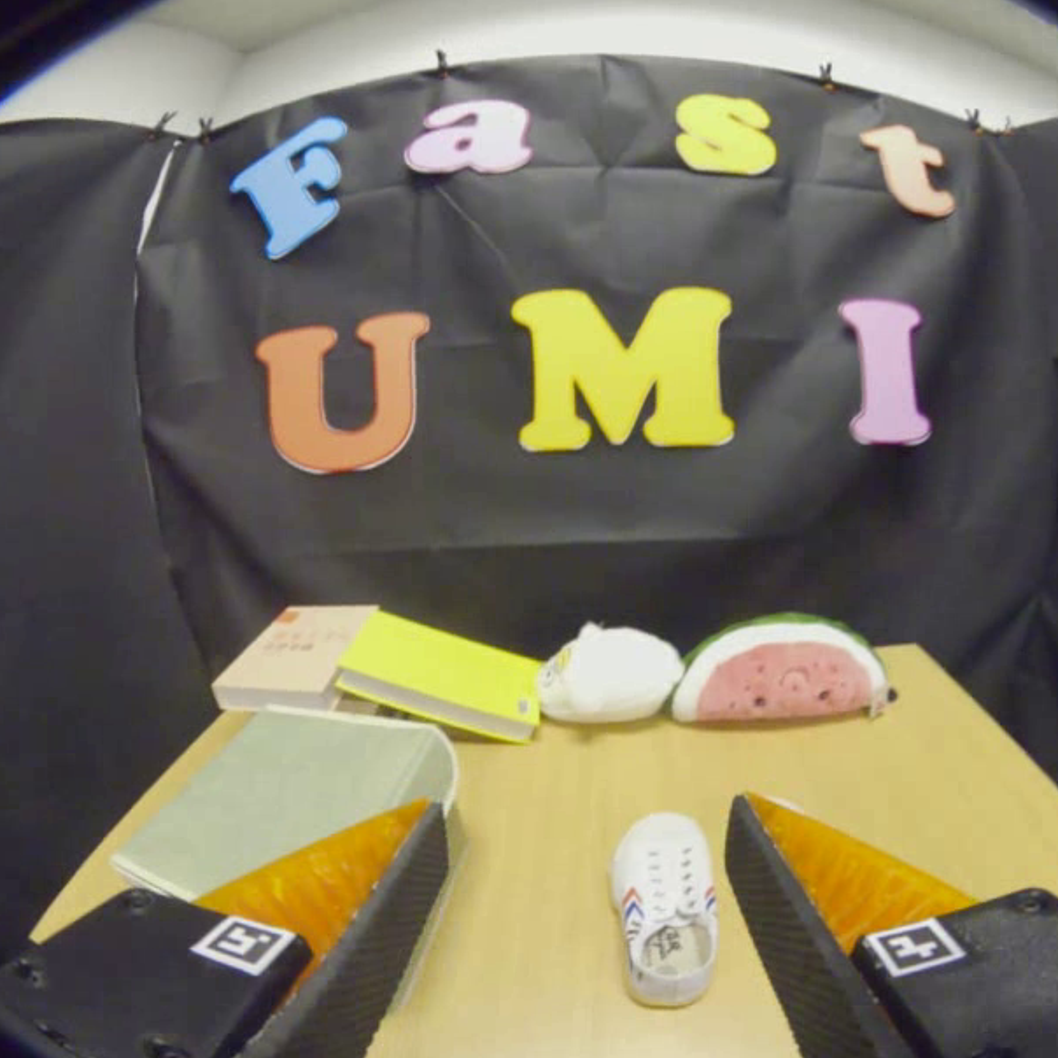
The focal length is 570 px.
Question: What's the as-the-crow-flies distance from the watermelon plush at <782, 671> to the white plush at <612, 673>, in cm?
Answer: 21.2

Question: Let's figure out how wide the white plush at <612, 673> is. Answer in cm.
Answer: 17.9

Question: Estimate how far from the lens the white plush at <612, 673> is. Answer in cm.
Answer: 68.6

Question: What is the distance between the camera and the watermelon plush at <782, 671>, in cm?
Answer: 66.9

